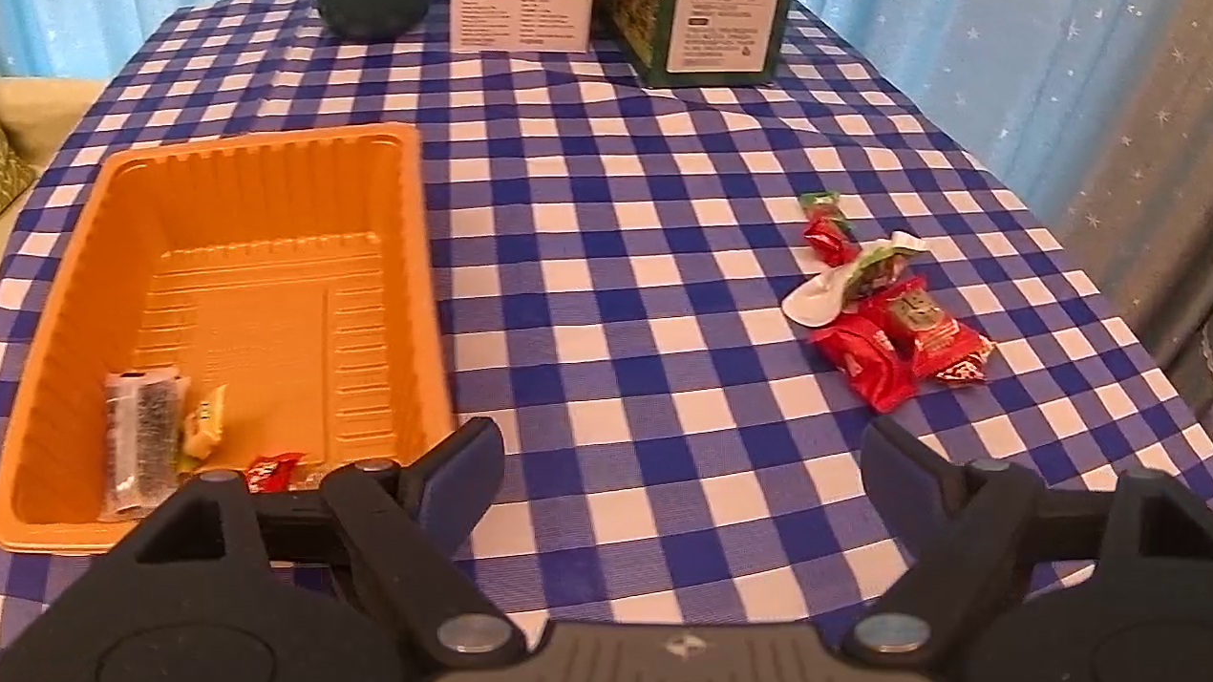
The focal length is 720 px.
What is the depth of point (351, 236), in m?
0.423
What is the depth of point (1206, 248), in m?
1.109
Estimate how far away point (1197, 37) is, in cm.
94.8
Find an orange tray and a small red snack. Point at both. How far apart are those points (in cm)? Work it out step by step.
Orange tray: pixel (265, 266), depth: about 38.9 cm
Small red snack: pixel (854, 343), depth: about 39.2 cm
Difference in the image plane: about 35.8 cm
Depth difference = 39.2 - 38.9 = 0.3 cm
Straight-line distance = sqrt(difference in the image plane^2 + depth difference^2) = sqrt(35.8^2 + 0.3^2) = 35.8 cm
